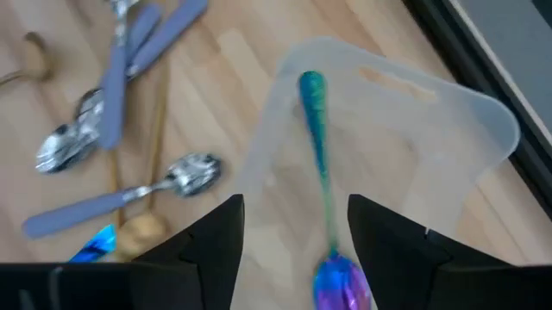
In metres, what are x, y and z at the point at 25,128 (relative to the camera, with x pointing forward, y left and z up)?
(0.242, 0.219, 0.024)

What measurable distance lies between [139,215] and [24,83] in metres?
0.16

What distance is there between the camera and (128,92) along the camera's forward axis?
0.792ft

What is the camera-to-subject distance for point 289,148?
0.23 meters

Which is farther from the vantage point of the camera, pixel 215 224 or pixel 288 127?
pixel 288 127

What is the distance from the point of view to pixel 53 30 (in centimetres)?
24.7

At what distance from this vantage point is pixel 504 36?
0.716ft

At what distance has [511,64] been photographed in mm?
216

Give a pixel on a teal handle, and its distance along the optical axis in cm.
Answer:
(321,172), 22.8 cm

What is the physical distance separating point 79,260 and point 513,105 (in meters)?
0.37

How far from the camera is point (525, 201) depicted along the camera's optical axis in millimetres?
225

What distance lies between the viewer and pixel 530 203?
22.4cm

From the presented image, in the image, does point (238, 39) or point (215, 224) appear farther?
point (238, 39)

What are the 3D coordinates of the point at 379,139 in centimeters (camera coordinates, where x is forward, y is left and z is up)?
(23.2, -8.6, 1.3)

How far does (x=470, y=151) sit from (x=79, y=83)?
33.8cm

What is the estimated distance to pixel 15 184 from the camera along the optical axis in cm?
24.0

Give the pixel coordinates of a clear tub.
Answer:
[414,147]

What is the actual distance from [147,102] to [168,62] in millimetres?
39
